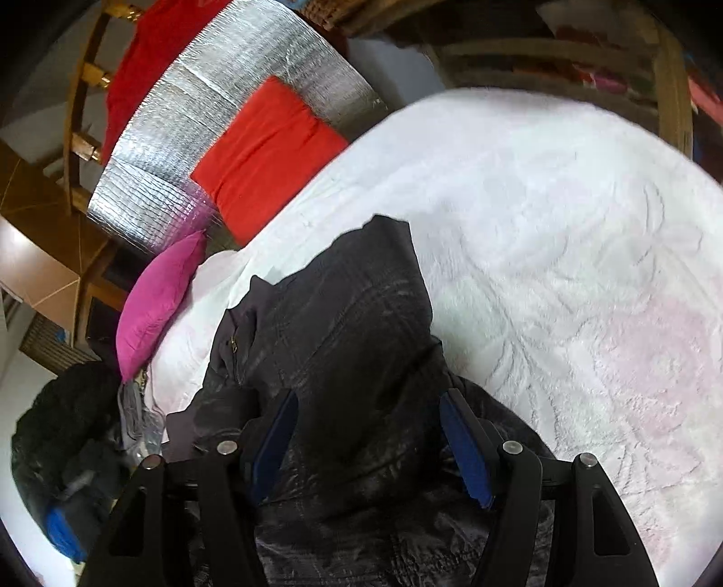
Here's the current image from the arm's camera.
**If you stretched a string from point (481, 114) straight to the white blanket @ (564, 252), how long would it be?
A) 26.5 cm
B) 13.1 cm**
A) 26.5 cm

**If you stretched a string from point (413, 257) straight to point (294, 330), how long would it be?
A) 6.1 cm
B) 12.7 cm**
B) 12.7 cm

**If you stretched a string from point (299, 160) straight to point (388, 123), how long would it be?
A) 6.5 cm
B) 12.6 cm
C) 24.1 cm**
C) 24.1 cm

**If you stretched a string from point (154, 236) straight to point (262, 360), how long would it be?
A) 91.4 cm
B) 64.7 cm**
A) 91.4 cm

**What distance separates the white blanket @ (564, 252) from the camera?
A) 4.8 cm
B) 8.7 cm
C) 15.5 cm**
C) 15.5 cm

